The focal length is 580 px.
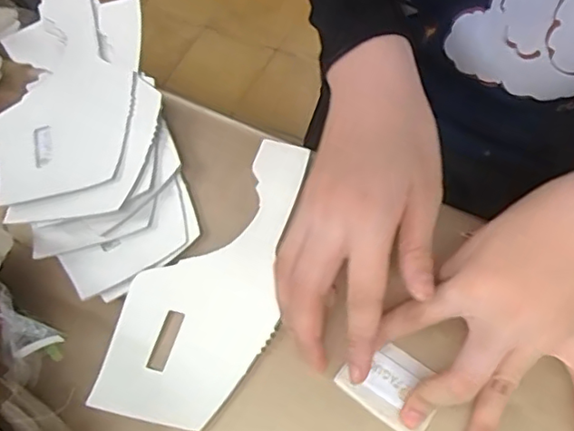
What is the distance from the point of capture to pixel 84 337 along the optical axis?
35.4 centimetres

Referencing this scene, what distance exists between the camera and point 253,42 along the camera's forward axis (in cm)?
146.1

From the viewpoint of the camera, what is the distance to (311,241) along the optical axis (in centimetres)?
30.1

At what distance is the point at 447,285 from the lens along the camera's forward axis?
0.295 m

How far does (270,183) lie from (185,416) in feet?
0.480

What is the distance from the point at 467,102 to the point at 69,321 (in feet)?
0.984

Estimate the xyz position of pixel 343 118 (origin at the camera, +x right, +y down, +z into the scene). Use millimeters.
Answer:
(32, -53, 312)

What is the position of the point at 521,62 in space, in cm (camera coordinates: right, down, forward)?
(13.2, -8.6, 30.8)

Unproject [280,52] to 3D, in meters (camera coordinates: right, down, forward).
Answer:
(-0.008, -0.395, 1.410)

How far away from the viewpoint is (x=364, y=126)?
0.981 ft

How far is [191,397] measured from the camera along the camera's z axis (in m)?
0.327

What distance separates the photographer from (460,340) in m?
0.314

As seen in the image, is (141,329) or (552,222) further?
(141,329)

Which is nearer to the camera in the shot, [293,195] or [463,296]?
[463,296]

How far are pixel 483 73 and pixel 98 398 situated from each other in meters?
0.291

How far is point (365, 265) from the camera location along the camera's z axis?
287 millimetres

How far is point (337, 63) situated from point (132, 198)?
15.4 centimetres

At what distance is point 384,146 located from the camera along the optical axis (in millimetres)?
291

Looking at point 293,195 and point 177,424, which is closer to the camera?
point 177,424

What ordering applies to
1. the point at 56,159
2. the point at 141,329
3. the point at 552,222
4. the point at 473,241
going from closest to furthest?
the point at 552,222 < the point at 473,241 < the point at 141,329 < the point at 56,159

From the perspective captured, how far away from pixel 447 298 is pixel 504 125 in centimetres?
17.0

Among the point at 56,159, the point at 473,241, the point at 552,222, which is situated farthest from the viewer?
the point at 56,159

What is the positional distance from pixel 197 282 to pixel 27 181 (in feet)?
0.410
